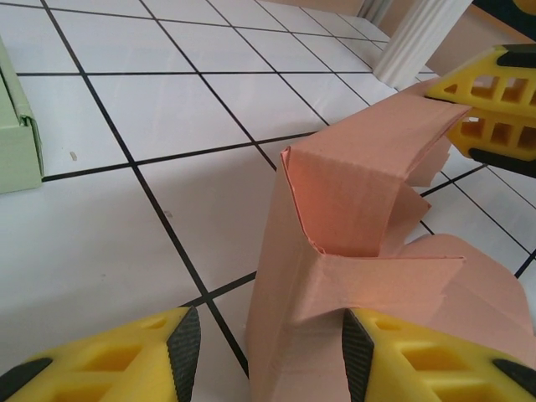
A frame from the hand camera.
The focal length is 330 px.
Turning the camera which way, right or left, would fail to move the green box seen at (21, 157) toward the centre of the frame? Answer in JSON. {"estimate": "right"}
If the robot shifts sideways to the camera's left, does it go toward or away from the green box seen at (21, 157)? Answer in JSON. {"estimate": "toward"}
